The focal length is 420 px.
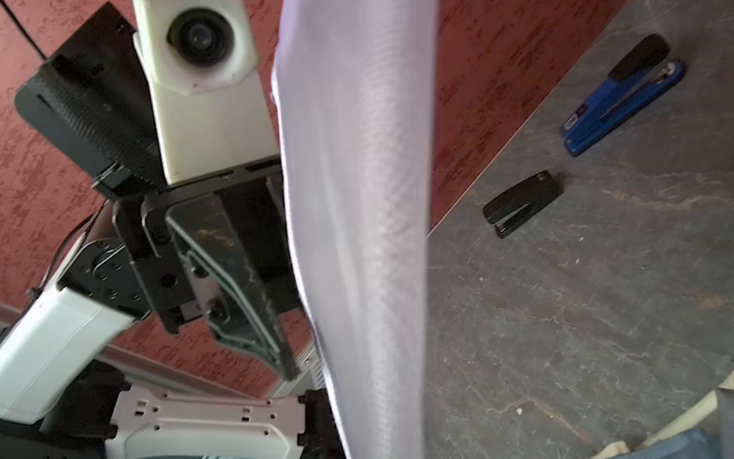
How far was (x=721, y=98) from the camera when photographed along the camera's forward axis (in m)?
0.477

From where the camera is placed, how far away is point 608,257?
0.475 m

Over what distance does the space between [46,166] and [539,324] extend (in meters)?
0.670

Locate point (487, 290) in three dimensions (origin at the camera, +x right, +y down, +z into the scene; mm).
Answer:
(172, 81, 583)

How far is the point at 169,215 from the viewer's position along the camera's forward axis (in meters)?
0.170

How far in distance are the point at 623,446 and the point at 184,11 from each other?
44.1 cm

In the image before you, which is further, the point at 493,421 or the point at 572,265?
the point at 572,265

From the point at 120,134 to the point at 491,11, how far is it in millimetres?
608

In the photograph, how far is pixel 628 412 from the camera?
37.8 centimetres

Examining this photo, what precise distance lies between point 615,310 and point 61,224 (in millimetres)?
736

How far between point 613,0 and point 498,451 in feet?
2.326

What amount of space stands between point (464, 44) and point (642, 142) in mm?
303

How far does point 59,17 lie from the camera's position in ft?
1.775

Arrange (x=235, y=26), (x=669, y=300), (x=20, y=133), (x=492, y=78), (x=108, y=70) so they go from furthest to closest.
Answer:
(x=492, y=78)
(x=20, y=133)
(x=669, y=300)
(x=108, y=70)
(x=235, y=26)

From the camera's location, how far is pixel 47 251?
63.9 centimetres

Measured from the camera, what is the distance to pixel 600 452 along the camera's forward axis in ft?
1.242

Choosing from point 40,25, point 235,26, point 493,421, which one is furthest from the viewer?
point 40,25

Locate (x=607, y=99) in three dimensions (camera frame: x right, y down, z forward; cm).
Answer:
(31.1, -15.3, 54.6)

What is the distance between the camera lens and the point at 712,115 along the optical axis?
0.474 metres

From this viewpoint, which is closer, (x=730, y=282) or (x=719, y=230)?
(x=730, y=282)

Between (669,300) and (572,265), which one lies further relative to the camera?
(572,265)

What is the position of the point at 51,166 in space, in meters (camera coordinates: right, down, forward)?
(-0.420, -0.075, 0.598)

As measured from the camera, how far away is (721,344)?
0.355 m
